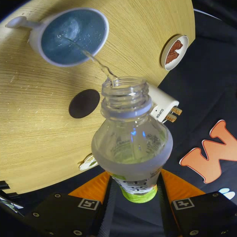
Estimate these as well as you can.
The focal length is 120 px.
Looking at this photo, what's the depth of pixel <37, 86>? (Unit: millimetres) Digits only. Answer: 220
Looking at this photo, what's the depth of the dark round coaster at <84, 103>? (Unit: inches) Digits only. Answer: 14.3
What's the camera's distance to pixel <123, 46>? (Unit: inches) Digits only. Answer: 11.2
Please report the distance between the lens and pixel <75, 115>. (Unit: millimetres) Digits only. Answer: 378
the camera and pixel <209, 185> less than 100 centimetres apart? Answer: yes
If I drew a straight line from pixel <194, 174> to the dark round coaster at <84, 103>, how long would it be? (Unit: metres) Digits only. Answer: 0.695
